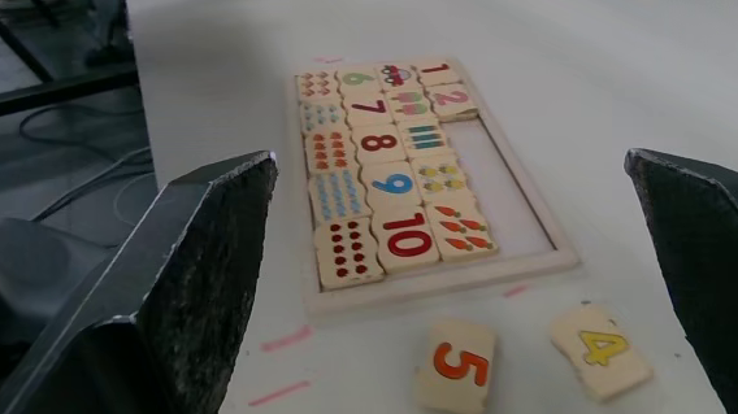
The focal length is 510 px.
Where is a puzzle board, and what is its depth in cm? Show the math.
Position in the image: (417, 195)
Edges: (293, 195), (517, 160)
Size in pixels = √((517 - 293)² + (195 - 160)²) = 227 px
True size ≈ 12.7 cm
Depth = focal length × true size / size in pixels = 510 × 12.7 / 227 = 28.5 cm
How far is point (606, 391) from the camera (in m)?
0.188
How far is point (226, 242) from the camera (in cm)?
7.6
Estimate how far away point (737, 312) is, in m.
0.068
